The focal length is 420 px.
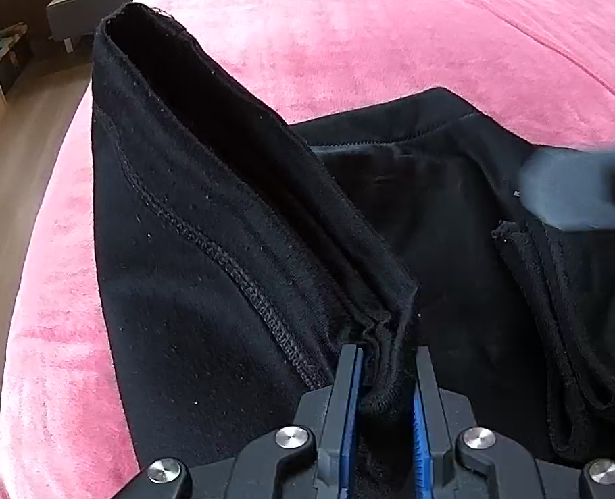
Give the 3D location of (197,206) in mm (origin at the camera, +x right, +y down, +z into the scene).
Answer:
(-39, -15, 143)

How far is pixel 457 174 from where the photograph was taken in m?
0.21

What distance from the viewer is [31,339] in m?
0.20

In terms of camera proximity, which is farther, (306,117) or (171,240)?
(306,117)

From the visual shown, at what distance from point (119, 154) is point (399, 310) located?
0.12 meters

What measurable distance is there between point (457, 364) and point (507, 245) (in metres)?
0.06

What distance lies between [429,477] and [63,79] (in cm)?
159.9

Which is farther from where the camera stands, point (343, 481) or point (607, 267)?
point (607, 267)

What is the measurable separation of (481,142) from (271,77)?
0.18 metres

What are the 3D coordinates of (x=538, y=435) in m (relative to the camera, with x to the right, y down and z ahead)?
(0.096, 0.082, 0.147)

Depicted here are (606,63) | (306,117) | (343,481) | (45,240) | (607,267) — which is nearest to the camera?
(343,481)

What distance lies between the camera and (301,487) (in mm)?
69

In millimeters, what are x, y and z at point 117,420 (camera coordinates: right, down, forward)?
(-95, 81, 175)

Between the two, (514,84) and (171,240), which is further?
(514,84)

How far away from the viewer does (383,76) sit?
1.044ft

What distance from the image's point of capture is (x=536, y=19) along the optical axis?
440 mm

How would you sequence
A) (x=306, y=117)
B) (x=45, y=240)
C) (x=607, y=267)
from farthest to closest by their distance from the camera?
(x=306, y=117)
(x=45, y=240)
(x=607, y=267)

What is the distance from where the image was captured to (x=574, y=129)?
0.29 metres

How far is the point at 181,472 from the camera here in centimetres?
6.9

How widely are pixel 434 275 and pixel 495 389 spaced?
0.06 metres

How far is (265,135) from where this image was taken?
0.14 m

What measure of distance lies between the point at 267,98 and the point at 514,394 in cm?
25.8

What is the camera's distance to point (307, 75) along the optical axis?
320mm
